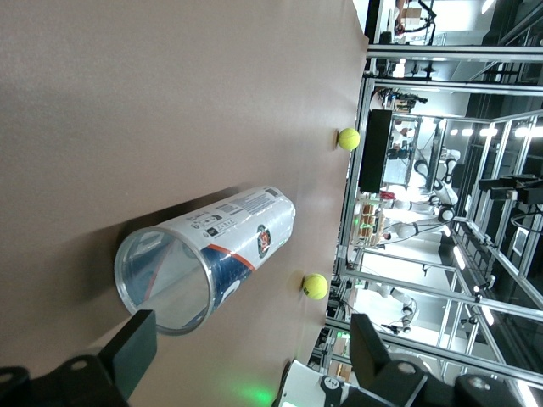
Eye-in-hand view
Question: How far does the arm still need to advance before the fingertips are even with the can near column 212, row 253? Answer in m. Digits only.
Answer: 0.056

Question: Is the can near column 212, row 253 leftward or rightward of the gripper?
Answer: left

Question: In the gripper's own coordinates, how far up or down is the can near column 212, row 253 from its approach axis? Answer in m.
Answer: up by 0.026

